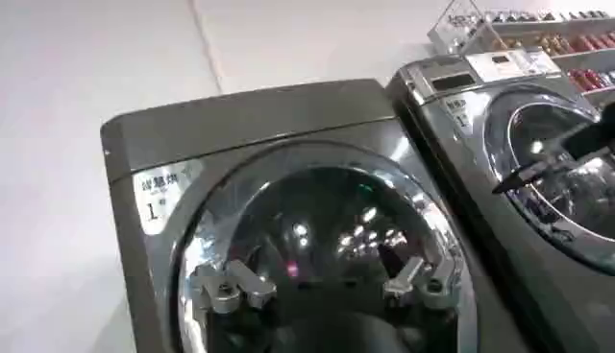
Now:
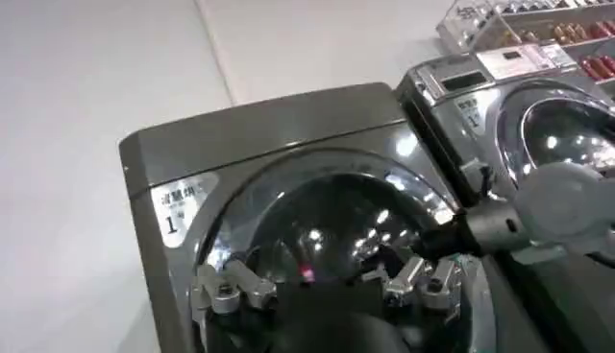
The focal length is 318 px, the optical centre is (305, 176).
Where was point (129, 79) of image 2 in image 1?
[116, 69]
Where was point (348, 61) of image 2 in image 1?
[340, 63]
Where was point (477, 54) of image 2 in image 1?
[466, 56]
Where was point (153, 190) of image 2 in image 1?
[134, 175]
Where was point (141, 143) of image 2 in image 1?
[124, 127]
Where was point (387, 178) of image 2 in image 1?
[377, 174]
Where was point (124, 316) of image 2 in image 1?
[100, 311]
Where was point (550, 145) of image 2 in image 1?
[535, 150]
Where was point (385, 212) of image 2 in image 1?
[373, 209]
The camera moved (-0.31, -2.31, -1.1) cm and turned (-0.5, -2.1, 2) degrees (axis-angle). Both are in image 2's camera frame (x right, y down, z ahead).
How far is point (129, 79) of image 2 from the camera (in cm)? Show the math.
In image 1: (116, 69)
Lens distortion: small
Without the rotation = (116, 69) rotated by (0.5, 2.1, -2) degrees = (127, 75)
Parallax in y = 75 - 79 = -4 px, too small to triangulate
Depth by eye ≈ 178.5 cm
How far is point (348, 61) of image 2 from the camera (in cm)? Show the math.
In image 1: (340, 63)
Lens distortion: small
Without the rotation = (340, 63) rotated by (0.5, 2.1, -2) degrees = (348, 58)
Parallax in y = 58 - 61 = -3 px, too small to triangulate
Depth by eye ≈ 220.1 cm
